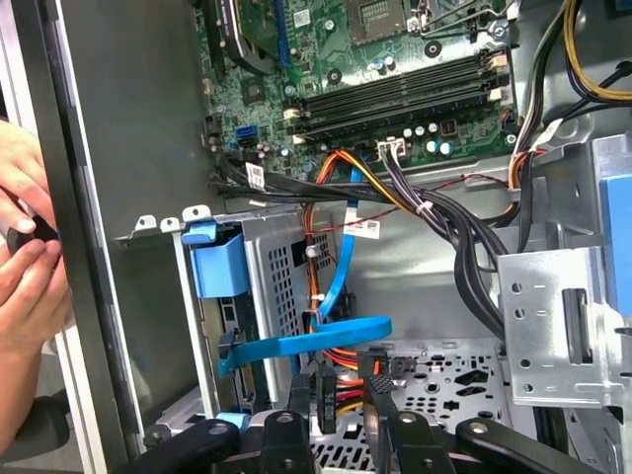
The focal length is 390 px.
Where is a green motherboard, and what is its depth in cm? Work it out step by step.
Location: (354, 46)
Endpoints: (203, 89), (512, 89)
Apparent size = 512 - 203 = 309 px
Real size ≈ 24.5 cm
Distance from the camera = focal length * real size / apparent size = 390 * 24.5 / 309 = 30.9 cm
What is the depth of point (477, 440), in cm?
10.4
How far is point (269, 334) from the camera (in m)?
0.209
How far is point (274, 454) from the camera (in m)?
0.094
